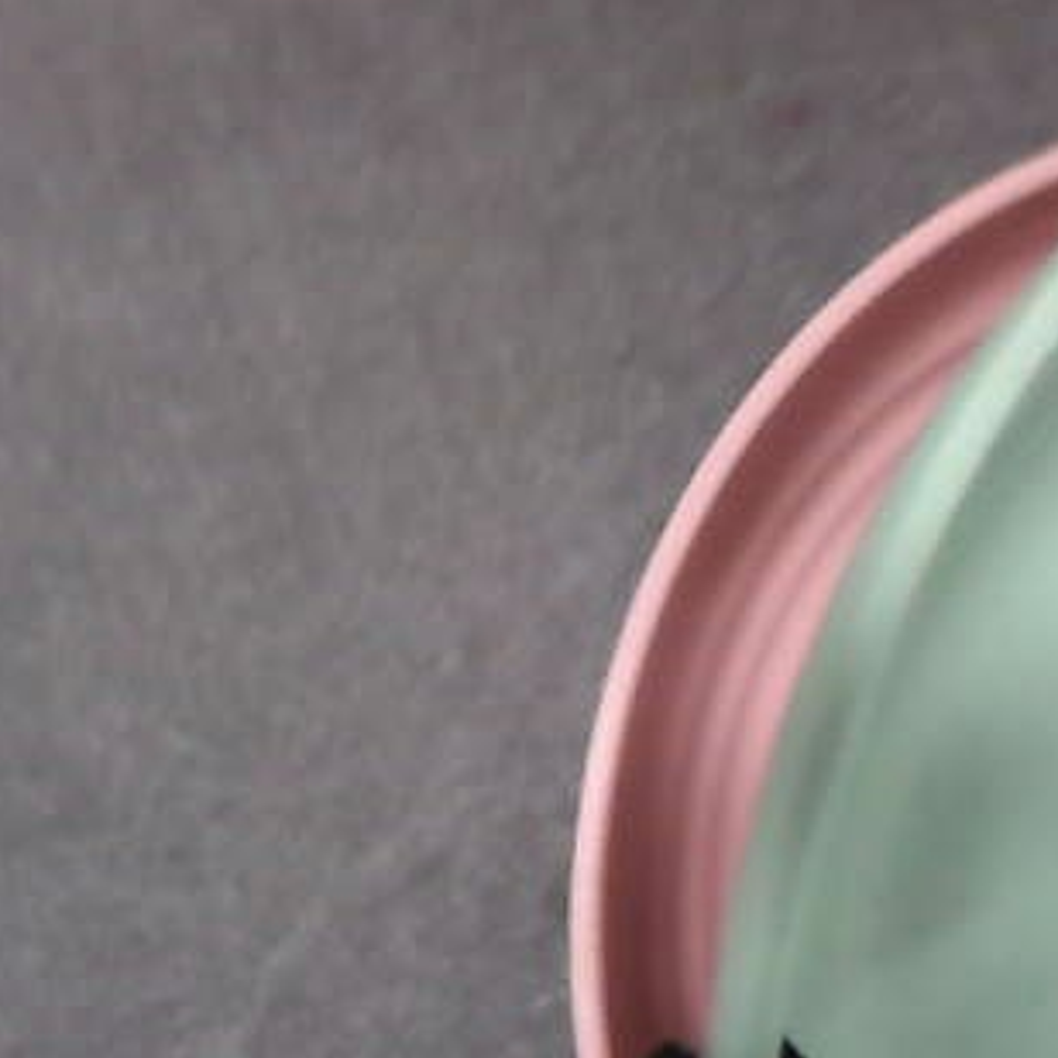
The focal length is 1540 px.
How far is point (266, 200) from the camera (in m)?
0.202
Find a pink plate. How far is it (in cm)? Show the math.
Position in the image: (771, 516)
Edge pixels: (571, 996), (1007, 170)
Apparent size = √((1007 - 571)² + (996 - 170)²) = 934 px
Real size ≈ 11.7 cm
Depth = focal length × real size / apparent size = 1540 × 11.7 / 934 = 19.3 cm
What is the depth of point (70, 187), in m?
0.198
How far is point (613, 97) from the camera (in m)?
0.212
